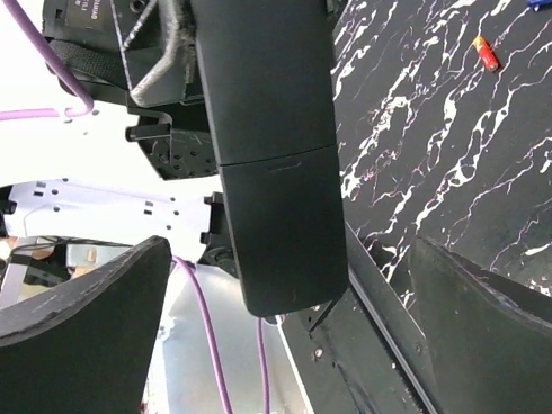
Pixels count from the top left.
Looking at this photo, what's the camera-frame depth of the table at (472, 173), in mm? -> Estimated at 402 mm.
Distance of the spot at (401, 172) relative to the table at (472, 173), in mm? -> It's about 92 mm.
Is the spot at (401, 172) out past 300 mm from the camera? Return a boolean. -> True
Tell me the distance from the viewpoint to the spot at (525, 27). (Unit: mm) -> 394 mm from the camera.
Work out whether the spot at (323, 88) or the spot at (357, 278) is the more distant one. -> It's the spot at (357, 278).
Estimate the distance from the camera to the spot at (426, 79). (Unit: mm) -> Approximately 486 mm.
